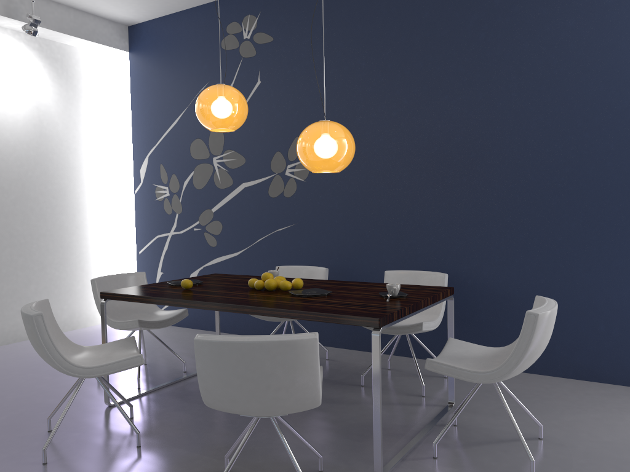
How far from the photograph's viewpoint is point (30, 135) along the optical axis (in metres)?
5.72

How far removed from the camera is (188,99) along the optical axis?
5957 mm

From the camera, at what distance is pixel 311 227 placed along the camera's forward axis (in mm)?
5198

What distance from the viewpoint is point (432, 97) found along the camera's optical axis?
4.51 metres

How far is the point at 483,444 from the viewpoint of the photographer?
297cm

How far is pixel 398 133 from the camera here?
15.4 feet

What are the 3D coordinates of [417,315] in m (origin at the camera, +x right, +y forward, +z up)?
(0.77, 4.11, -0.60)

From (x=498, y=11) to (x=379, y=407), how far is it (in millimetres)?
3211

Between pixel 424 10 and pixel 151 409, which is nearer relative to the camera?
pixel 151 409

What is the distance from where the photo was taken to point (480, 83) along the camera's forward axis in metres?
4.30

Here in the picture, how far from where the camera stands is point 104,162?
6494 millimetres

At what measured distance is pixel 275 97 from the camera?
5.34m

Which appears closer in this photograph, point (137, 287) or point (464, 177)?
point (137, 287)

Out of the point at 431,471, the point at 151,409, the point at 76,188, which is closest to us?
the point at 431,471

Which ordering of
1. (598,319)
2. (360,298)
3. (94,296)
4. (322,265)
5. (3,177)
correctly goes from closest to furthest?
(360,298) → (598,319) → (94,296) → (322,265) → (3,177)

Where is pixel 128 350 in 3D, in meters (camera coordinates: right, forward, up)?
(-1.13, 3.29, -0.69)

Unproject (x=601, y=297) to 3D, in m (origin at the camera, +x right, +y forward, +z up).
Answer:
(2.06, 3.93, -0.44)

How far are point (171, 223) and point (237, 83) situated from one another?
69.1 inches

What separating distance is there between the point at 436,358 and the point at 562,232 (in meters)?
1.77

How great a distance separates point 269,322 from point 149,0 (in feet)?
11.6

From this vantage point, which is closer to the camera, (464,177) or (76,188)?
(464,177)

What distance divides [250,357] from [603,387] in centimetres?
294

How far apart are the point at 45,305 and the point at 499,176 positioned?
332 cm
